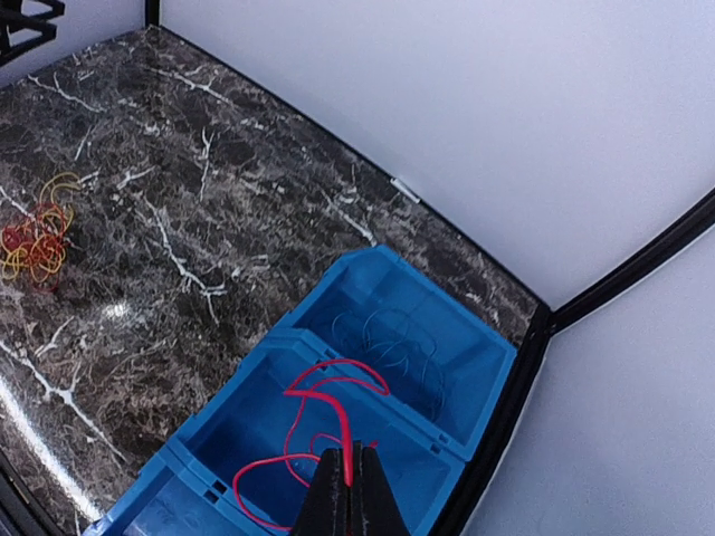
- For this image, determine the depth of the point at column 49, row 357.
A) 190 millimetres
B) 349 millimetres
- B) 349 millimetres
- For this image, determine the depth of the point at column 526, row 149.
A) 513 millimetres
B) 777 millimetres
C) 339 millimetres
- A) 513 millimetres
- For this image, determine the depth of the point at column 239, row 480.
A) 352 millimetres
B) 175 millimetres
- A) 352 millimetres
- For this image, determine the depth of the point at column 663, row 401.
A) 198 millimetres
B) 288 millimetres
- B) 288 millimetres
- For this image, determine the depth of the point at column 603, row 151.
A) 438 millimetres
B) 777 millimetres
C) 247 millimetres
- A) 438 millimetres
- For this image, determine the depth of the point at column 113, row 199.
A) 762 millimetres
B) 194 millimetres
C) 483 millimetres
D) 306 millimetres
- C) 483 millimetres
